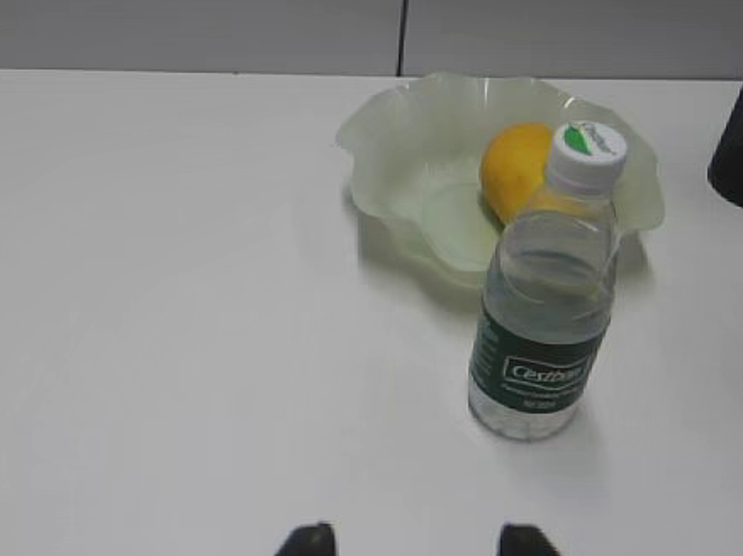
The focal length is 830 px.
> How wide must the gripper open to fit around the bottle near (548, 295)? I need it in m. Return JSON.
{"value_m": 0.057}
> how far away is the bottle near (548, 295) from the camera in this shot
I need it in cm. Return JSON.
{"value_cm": 37.4}
